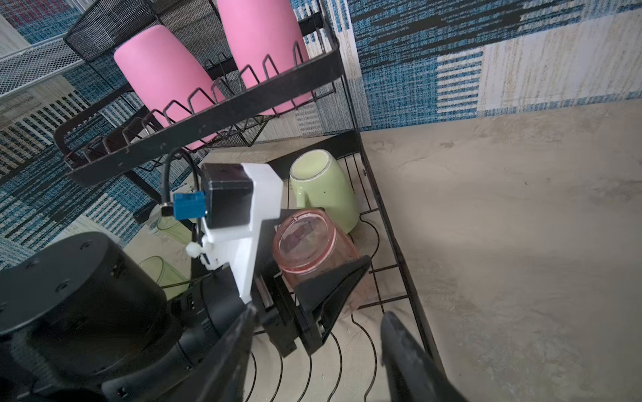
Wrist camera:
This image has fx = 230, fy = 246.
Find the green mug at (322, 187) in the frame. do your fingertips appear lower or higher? Lower.
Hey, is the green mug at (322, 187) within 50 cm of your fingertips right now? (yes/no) Yes.
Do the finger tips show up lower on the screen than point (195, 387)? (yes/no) No.
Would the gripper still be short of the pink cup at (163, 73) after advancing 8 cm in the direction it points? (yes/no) Yes.
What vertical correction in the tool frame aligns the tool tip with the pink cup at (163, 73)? Up by 9.2 cm.
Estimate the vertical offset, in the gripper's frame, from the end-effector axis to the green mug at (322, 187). Down by 2.7 cm.
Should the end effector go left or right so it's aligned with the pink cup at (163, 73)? Left.
